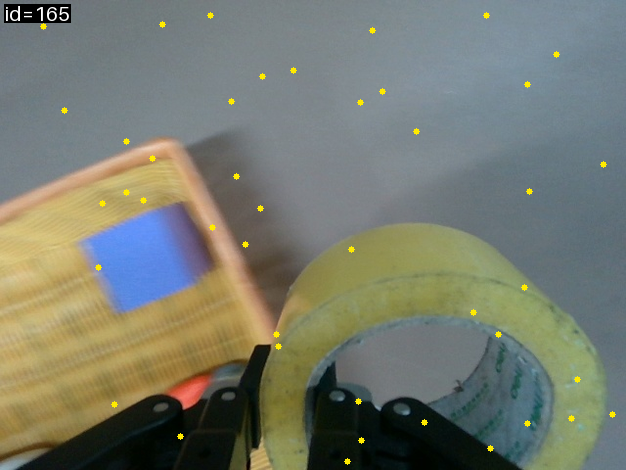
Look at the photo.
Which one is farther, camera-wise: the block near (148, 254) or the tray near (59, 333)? the tray
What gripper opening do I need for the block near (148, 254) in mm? around 75 millimeters
